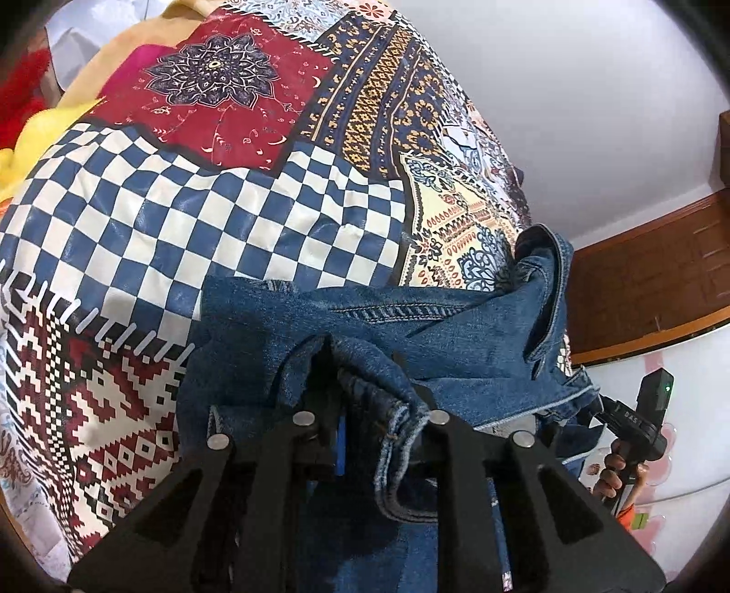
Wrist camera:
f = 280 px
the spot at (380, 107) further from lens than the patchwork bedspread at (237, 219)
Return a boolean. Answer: True
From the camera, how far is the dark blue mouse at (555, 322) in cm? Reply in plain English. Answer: I don't see the dark blue mouse anywhere in the frame.
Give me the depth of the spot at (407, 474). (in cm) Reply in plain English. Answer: In camera coordinates, the spot at (407, 474) has a depth of 7.0 centimetres.
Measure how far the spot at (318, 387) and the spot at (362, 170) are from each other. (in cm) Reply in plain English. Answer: As the crow flies, the spot at (318, 387) to the spot at (362, 170) is 15.7 centimetres.
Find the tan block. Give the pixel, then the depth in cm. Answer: The camera can't see the tan block from here.
